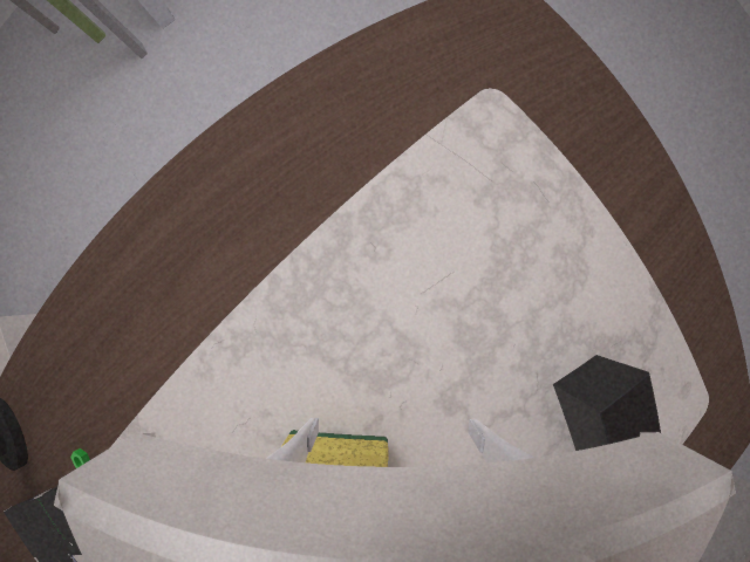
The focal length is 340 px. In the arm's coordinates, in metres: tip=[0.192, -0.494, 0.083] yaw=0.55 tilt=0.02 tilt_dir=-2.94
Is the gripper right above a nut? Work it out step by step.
Nut: pixel (80, 458)
Where the gripper would land: (391, 389)
Gap right in the picture ~ -0.282 m
Gap up in the picture ~ -0.102 m
Picture right, in the arm's axes = (cos(yaw), sin(yaw)) = (cos(0.55), sin(0.55)) = (0.853, 0.523)
Picture up, in the arm's axes = (-sin(yaw), cos(yaw)) = (-0.523, 0.853)
Move = gap right * picture right + gap up * picture up = -0.282 * (0.853, 0.523) + (-0.102) * (-0.523, 0.853) = (-0.187, -0.234) m
New position = tip + move = (0.192, -0.494) + (-0.187, -0.234) = (0.005, -0.728) m
Length of the move = sqrt((-0.187)**2 + (-0.234)**2) = 0.300 m
Lined up (within 0.02 m)? 0.300 >= 0.02, so no
